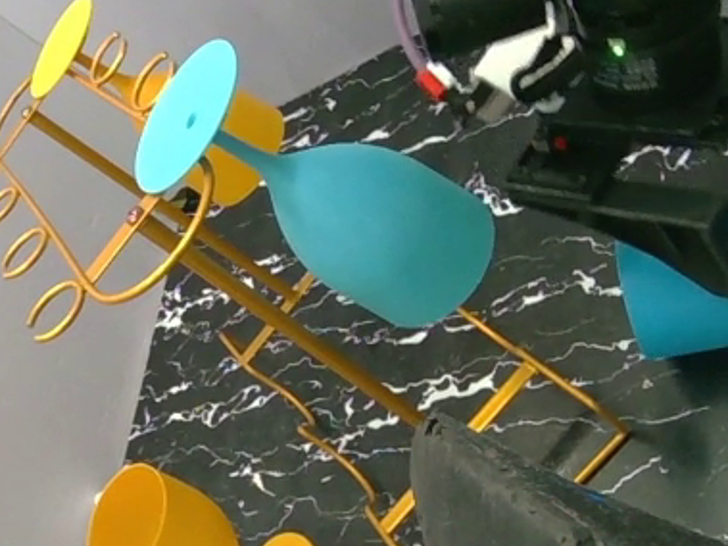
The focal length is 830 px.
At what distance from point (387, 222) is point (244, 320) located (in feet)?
1.479

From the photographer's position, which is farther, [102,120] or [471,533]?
[102,120]

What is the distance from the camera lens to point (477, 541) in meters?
0.122

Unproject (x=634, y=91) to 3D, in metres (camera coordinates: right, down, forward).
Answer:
(0.120, -0.082, 0.422)

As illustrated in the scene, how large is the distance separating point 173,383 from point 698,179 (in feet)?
1.707

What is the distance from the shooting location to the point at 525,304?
2.107ft

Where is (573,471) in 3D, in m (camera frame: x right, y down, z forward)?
(0.128, 0.127, 0.558)

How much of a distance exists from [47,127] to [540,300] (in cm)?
37.2

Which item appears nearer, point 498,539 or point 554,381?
point 498,539

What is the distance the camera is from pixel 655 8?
392 mm

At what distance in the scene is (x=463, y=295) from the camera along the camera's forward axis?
0.439 meters

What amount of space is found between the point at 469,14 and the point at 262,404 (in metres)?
0.468

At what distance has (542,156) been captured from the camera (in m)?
0.464

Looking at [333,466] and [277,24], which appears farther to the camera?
[277,24]

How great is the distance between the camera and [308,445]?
0.706 m

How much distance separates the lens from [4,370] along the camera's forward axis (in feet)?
2.563

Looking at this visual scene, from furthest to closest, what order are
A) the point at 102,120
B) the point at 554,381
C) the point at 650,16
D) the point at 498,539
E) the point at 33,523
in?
the point at 102,120 > the point at 33,523 > the point at 554,381 > the point at 650,16 > the point at 498,539

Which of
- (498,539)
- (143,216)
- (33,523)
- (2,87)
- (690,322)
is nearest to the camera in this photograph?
(498,539)

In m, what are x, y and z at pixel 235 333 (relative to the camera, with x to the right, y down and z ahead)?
(-0.132, 0.062, 0.841)

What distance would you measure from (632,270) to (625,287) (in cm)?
1.1

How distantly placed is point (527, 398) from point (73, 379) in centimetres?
48.2

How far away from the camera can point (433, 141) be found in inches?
31.03

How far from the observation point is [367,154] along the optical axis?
0.426 meters
